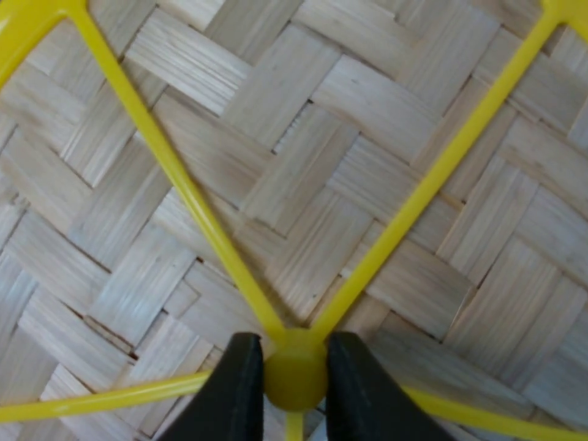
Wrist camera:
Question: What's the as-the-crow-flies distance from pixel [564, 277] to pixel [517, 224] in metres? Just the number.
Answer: 0.016

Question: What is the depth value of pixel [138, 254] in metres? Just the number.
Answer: 0.133

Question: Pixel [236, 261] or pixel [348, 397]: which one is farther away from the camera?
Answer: pixel [236, 261]

